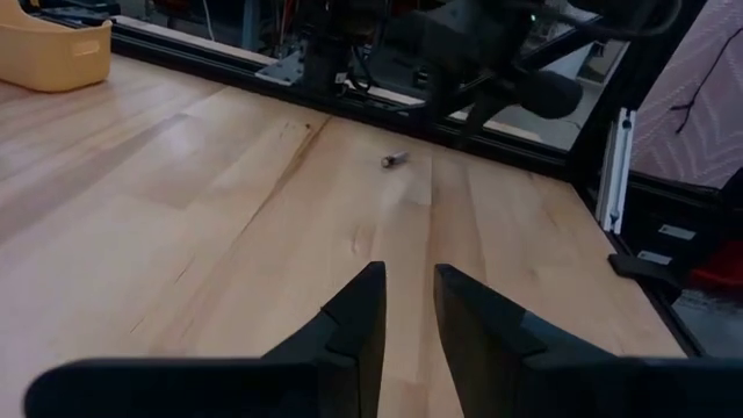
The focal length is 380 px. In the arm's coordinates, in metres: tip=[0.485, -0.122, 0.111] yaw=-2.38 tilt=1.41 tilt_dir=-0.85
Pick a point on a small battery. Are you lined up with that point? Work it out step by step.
Small battery: at (392, 160)
Where the gripper would land, going straight down: below the picture
Error right in the picture ≈ 0.030 m
Error up in the picture ≈ 0.300 m
Picture right, in the arm's axes = (cos(yaw), sin(yaw)) = (cos(-2.38), sin(-2.38)) = (-0.724, -0.690)
Picture up, in the arm's axes = (-sin(yaw), cos(yaw)) = (0.690, -0.724)
Move = error right × picture right + error up × picture up = 0.030 × (-0.724, -0.690) + 0.300 × (0.690, -0.724) = (0.185, -0.238) m
Target = tip + move = (0.485, -0.122) + (0.185, -0.238) = (0.670, -0.360) m
Distance to move = √(0.185² + (-0.238)²) = 0.301 m
Lined up (within 0.02 m)? 0.301 ≥ 0.02, so no
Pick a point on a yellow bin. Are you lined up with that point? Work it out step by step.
Yellow bin: at (55, 57)
Where the gripper would land, going straight down: below the picture
Error right in the picture ≈ -0.307 m
Error up in the picture ≈ 0.289 m
Picture right, in the arm's axes = (cos(yaw), sin(yaw)) = (cos(-2.38), sin(-2.38)) = (-0.724, -0.690)
Picture up, in the arm's axes = (-sin(yaw), cos(yaw)) = (0.690, -0.724)
Move = error right × picture right + error up × picture up = -0.307 × (-0.724, -0.690) + 0.289 × (0.690, -0.724) = (0.422, 0.003) m
Target = tip + move = (0.485, -0.122) + (0.422, 0.003) = (0.907, -0.119) m
Distance to move = √(0.422² + 0.003²) = 0.422 m
Lined up (within 0.02 m)? 0.422 ≥ 0.02, so no
